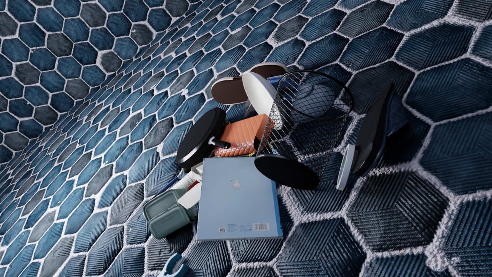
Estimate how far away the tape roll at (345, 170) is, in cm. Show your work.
Opposite edges: (351, 144), (339, 190)
True size across the line of sight ≈ 9.4 cm
Size in the image = √((351 − 339)² + (190 − 144)²) = 48 px
Focal length ≈ 350 px
Depth = focal length × true size ÷ size in the image = 350 × 9.4 ÷ 48 = 68.5 cm
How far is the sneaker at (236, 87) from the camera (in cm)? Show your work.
Opposite edges: (213, 98), (287, 68)
True size across the line of sight ≈ 26.6 cm
Size in the image = √((287 − 213)² + (98 − 68)²) = 80 px
Depth = focal length × true size ÷ size in the image = 350 × 26.6 ÷ 80 = 116.4 cm
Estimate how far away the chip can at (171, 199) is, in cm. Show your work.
Opposite edges: (145, 218), (199, 180)
True size across the line of sight ≈ 19.4 cm
Size in the image = √((199 − 145)² + (218 − 180)²) = 66 px
Depth = focal length × true size ÷ size in the image = 350 × 19.4 ÷ 66 = 102.9 cm
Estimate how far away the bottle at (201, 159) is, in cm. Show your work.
Opposite edges: (182, 170), (213, 151)
True size across the line of sight ≈ 11.4 cm
Size in the image = √((213 − 182)² + (170 − 151)²) = 36 px
Depth = focal length × true size ÷ size in the image = 350 × 11.4 ÷ 36 = 110.8 cm
